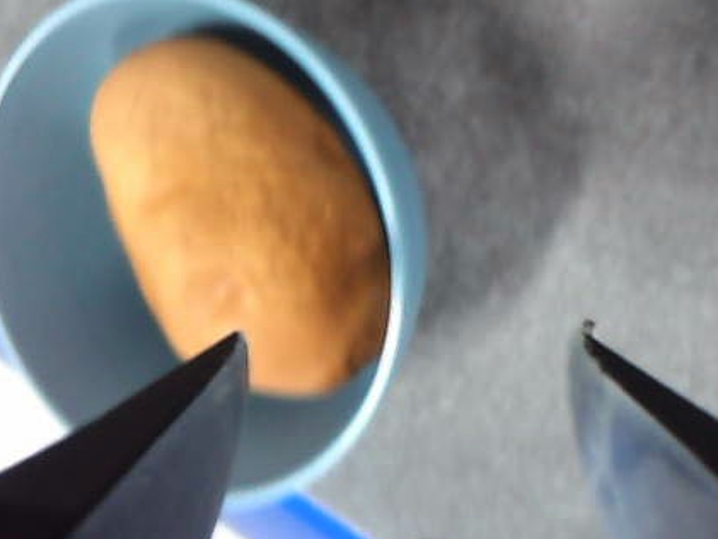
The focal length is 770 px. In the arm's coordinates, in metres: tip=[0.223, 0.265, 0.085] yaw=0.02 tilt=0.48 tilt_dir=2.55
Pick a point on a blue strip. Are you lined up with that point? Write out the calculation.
Blue strip: pixel (295, 529)
Going straight down, the gripper lands at: (529, 273)
Error right in the image: about -0.077 m
Error up in the image: about -0.091 m
Image right, in the arm's axes = (cos(yaw), sin(yaw)) = (cos(0.02), sin(0.02)) = (1.000, 0.020)
Image up, in the arm's axes = (-sin(yaw), cos(yaw)) = (-0.020, 1.000)
Move = error right * image right + error up * image up = -0.077 * (1.000, 0.020) + (-0.091) * (-0.020, 1.000) = (-0.075, -0.093) m
New position = tip + move = (0.223, 0.265) + (-0.075, -0.093) = (0.148, 0.172) m
Length of the move = sqrt((-0.075)^2 + (-0.093)^2) = 0.119 m
Lined up (within 0.02 m)? 0.119 >= 0.02, so no
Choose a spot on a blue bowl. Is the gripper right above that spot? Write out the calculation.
Blue bowl: pixel (75, 324)
Going straight down, the gripper lands at: (529, 273)
Error right in the image: about -0.116 m
Error up in the image: about -0.017 m
Image right, in the arm's axes = (cos(yaw), sin(yaw)) = (cos(0.02), sin(0.02)) = (1.000, 0.020)
Image up, in the arm's axes = (-sin(yaw), cos(yaw)) = (-0.020, 1.000)
Move = error right * image right + error up * image up = -0.116 * (1.000, 0.020) + (-0.017) * (-0.020, 1.000) = (-0.116, -0.019) m
New position = tip + move = (0.223, 0.265) + (-0.116, -0.019) = (0.107, 0.246) m
Length of the move = sqrt((-0.116)^2 + (-0.019)^2) = 0.118 m
Lined up (within 0.02 m)? 0.118 >= 0.02, so no
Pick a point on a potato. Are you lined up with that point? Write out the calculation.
Potato: pixel (246, 217)
Going straight down, the gripper lands at: (529, 273)
Error right in the image: about -0.048 m
Error up in the image: about 0.019 m
Image right, in the arm's axes = (cos(yaw), sin(yaw)) = (cos(0.02), sin(0.02)) = (1.000, 0.020)
Image up, in the arm's axes = (-sin(yaw), cos(yaw)) = (-0.020, 1.000)
Move = error right * image right + error up * image up = -0.048 * (1.000, 0.020) + 0.019 * (-0.020, 1.000) = (-0.048, 0.018) m
New position = tip + move = (0.223, 0.265) + (-0.048, 0.018) = (0.175, 0.283) m
Length of the move = sqrt((-0.048)^2 + 0.018^2) = 0.051 m
Lined up (within 0.02 m)? 0.051 >= 0.02, so no
